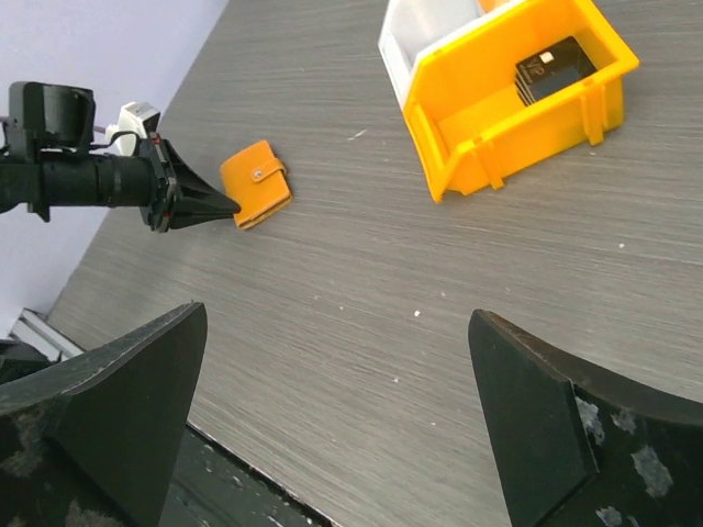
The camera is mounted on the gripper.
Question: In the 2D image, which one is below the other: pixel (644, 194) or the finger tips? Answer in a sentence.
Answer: The finger tips appear below pixel (644, 194) in the 2D image.

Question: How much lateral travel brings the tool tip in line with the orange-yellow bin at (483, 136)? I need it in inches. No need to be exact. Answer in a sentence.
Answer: To be in line with the orange-yellow bin at (483, 136), the fingertips should slide 4 inches right.

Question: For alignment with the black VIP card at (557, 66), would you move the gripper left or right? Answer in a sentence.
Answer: Measured against the claw, the black VIP card at (557, 66) lies right.

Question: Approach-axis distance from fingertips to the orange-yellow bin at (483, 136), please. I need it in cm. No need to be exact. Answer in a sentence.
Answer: The gripper's remaining advance to be level with the orange-yellow bin at (483, 136) is 23 centimetres.

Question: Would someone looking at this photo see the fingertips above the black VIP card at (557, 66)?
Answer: No.

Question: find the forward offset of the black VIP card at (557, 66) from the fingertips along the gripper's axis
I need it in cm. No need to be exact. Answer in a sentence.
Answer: The gripper's remaining advance to be level with the black VIP card at (557, 66) is 32 centimetres.

